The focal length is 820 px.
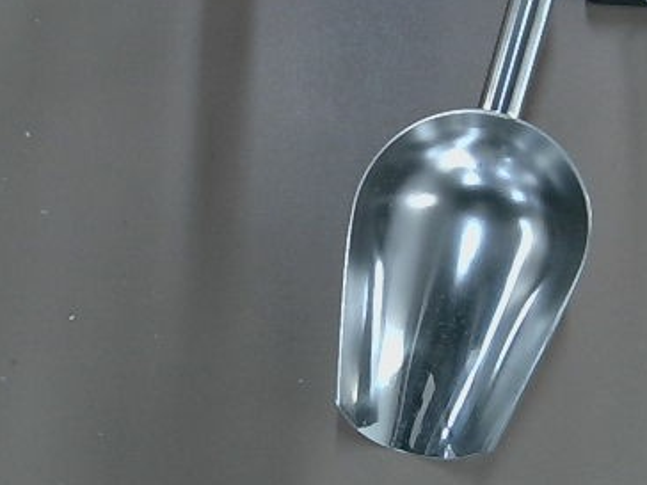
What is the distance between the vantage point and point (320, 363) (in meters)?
0.372

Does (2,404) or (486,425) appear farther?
(2,404)

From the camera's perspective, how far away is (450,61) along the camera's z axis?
0.400m

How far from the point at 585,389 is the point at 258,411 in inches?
5.80

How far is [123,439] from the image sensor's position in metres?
0.368

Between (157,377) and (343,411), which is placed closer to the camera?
(343,411)

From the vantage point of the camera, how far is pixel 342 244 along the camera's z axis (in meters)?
0.383

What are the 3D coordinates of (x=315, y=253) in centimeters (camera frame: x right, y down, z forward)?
(-0.4, 0.5, 38.3)

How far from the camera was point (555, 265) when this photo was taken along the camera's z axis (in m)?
0.342

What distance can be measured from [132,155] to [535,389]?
217mm

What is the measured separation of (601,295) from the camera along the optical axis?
1.226 feet

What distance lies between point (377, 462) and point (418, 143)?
0.464 ft

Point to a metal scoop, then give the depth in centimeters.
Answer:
(464, 301), 34.7 centimeters

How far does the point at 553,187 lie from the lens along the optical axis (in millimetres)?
341

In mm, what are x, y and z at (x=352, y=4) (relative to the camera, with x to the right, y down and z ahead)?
(14, -116, 408)

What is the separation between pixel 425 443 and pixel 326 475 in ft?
0.157

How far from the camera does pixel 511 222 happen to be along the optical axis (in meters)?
0.350

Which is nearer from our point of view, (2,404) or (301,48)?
(2,404)
